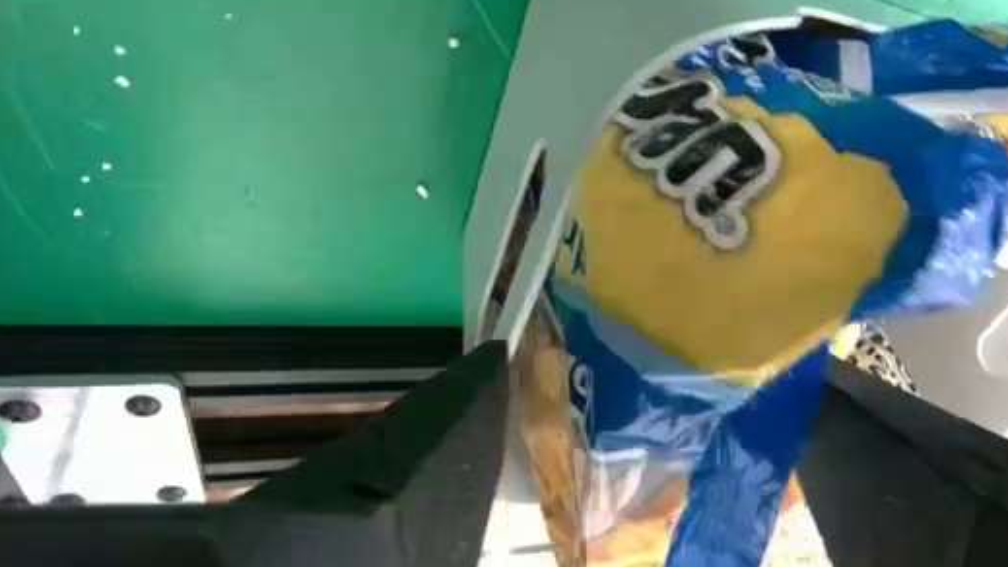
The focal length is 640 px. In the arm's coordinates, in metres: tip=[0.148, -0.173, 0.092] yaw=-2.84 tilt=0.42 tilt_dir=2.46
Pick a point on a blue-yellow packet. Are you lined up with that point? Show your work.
Blue-yellow packet: pixel (758, 230)
Where the gripper would land: (658, 379)
Offset right in the picture ≈ 0.007 m
Offset up in the picture ≈ 0.039 m
Picture right, in the arm's axes = (cos(yaw), sin(yaw)) = (cos(-2.84), sin(-2.84)) = (-0.955, -0.297)
Picture up, in the arm's axes = (-sin(yaw), cos(yaw)) = (0.297, -0.955)
Move = offset right * picture right + offset up * picture up = 0.007 * (-0.955, -0.297) + 0.039 * (0.297, -0.955) = (0.005, -0.039) m
Target = tip + move = (0.148, -0.173) + (0.005, -0.039) = (0.153, -0.212) m
Distance to move = sqrt(0.005^2 + (-0.039)^2) = 0.039 m
Lined up (within 0.02 m)? 0.039 >= 0.02, so no
